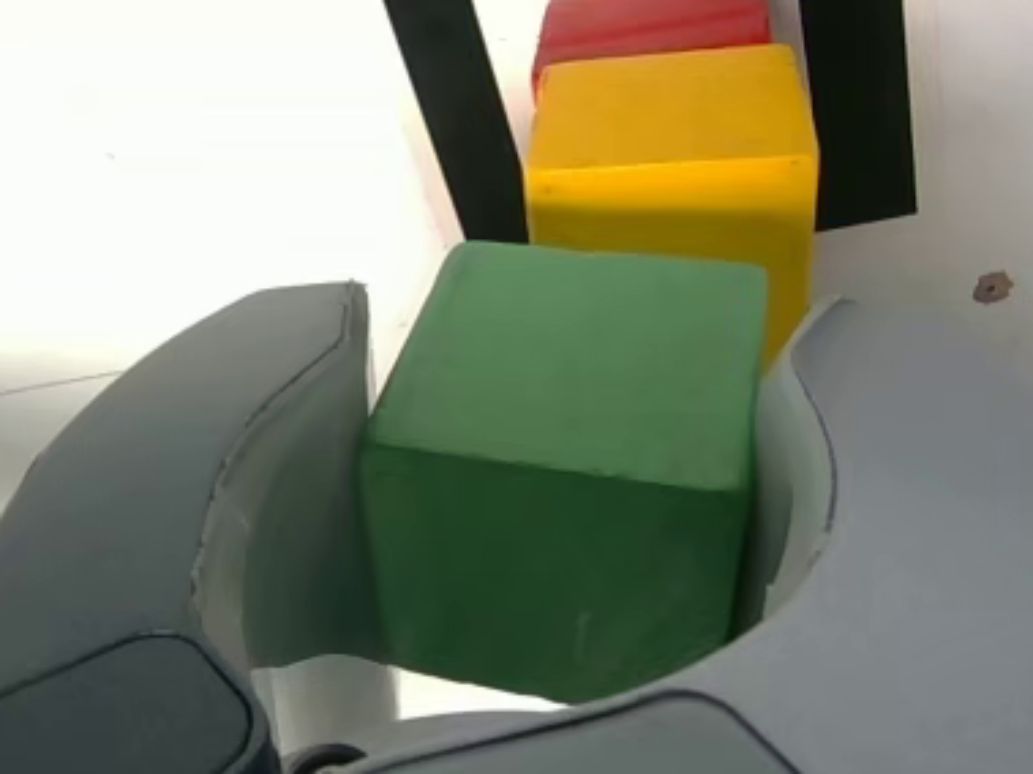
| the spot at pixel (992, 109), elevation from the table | 0 millimeters |
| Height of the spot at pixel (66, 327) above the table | 0 millimeters |
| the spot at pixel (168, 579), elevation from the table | 172 millimeters |
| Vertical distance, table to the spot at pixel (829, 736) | 181 millimeters |
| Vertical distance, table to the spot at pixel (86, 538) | 168 millimeters |
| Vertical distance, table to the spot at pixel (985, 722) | 179 millimeters |
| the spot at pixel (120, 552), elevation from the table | 169 millimeters |
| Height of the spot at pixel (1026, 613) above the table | 170 millimeters |
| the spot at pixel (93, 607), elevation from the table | 175 millimeters |
